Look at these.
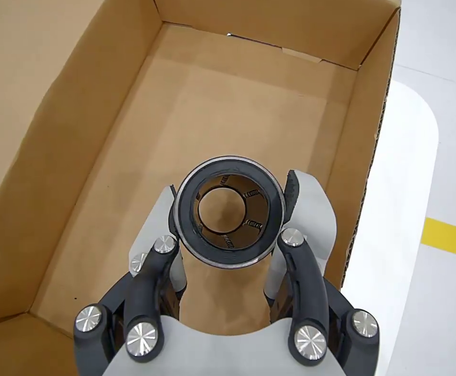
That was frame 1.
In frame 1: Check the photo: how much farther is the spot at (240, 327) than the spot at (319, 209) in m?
0.075 m
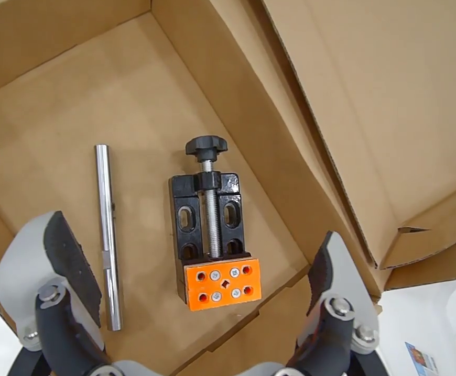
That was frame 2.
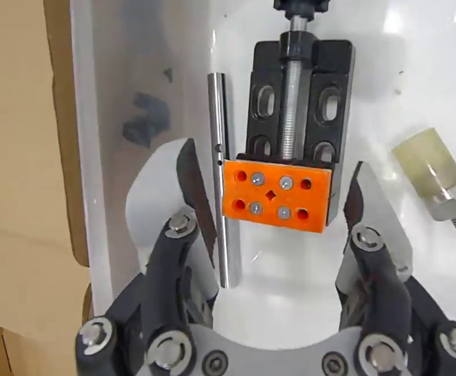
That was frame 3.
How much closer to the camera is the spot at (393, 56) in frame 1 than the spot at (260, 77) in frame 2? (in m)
0.044 m
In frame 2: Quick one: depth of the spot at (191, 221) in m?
0.200 m
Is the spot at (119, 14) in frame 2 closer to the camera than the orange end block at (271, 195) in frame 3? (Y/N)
N
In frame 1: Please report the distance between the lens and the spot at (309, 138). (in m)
0.200 m
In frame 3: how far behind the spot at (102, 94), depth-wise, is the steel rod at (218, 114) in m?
0.061 m
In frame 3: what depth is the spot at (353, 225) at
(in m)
0.095 m
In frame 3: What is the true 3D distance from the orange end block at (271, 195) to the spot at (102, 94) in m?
0.092 m
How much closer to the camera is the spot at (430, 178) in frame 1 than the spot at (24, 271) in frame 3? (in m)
0.055 m
